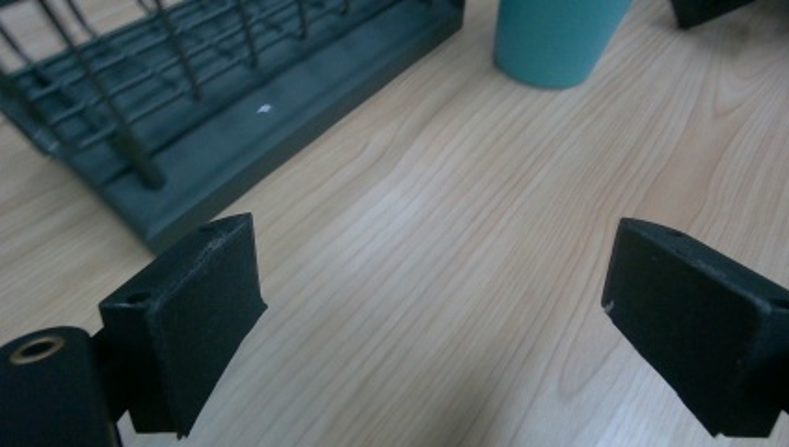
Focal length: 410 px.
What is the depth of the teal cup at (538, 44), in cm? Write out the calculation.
Physical span ≈ 5.8 cm
Opposite edges: (494, 44), (605, 44)
Span in pixels = 605 − 494 = 111 px
Distance from the camera = focal length × physical span ÷ span in pixels = 410 × 5.8 ÷ 111 = 21.4 cm
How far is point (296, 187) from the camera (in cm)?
18.5
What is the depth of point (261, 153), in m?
0.18
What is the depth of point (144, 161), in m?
0.15
